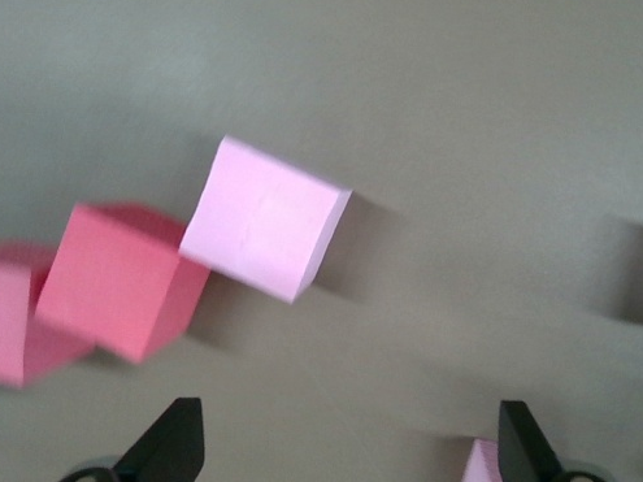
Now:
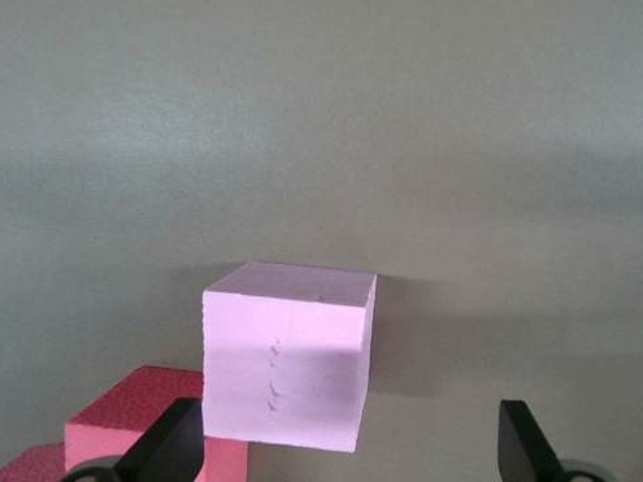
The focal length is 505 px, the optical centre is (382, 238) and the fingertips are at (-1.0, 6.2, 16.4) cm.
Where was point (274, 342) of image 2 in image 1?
[262, 196]
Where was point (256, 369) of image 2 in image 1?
[240, 212]
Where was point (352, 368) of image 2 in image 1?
[312, 236]
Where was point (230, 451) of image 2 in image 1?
[193, 275]
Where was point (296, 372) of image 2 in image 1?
[270, 225]
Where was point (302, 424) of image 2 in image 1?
[259, 265]
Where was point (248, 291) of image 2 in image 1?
[256, 151]
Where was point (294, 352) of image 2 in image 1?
[274, 210]
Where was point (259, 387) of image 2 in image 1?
[237, 227]
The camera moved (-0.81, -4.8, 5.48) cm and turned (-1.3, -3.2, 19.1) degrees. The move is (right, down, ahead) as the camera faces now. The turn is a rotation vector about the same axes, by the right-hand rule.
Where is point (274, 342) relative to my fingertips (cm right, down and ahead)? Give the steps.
Match in image 1: (262, 196)
Lens distortion: small
Without the rotation = (262, 196) rotated by (1.3, 3.2, -19.1) degrees = (282, 222)
Shift in y = 222 - 342 = -120 px
Pixels from centre = 222 - 238 = -16 px
Depth = (focal length * move down - pixels from centre * move ahead) / shift = (505 * (-4.8) - (-16) * 5.48) / (-120) = (-2424 - (-87.68)) / (-120) = -2336.32 / (-120) = 19.5 cm
Right of the camera = (x - centre x) * depth / focal length = (274 - 382) * 19.5 / 505 = -4.2 cm
Down from the camera = (y - centre y) * depth / focal length = (342 - 238) * 19.5 / 505 = 4.0 cm
Offset = (right, down, depth) - fingertips = (-4.2, 4.0, 19.5) - (-1.0, 6.2, 16.4) = (-3.2, -2.2, 3.1) cm
Is that point where the fingertips would close? no
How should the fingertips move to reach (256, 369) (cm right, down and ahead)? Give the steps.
Match in image 1: (240, 212)
Lens distortion: small
Without the rotation = (240, 212) rotated by (1.3, 3.2, -19.1) degrees = (267, 244)
Shift in y = 244 - 369 = -125 px
Pixels from centre = 244 - 238 = 6 px
Depth = (focal length * move down - pixels from centre * move ahead) / shift = (505 * (-4.8) - 6 * 5.48) / (-125) = (-2424 - 32.88) / (-125) = -2456.88 / (-125) = 19.7 cm
Right of the camera = (x - centre x) * depth / focal length = (256 - 382) * 19.7 / 505 = -4.9 cm
Down from the camera = (y - centre y) * depth / focal length = (369 - 238) * 19.7 / 505 = 5.1 cm
Offset = (right, down, depth) - fingertips = (-4.9, 5.1, 19.7) - (-1.0, 6.2, 16.4) = (-3.9, -1.1, 3.3) cm
Is that point where the fingertips would close? no
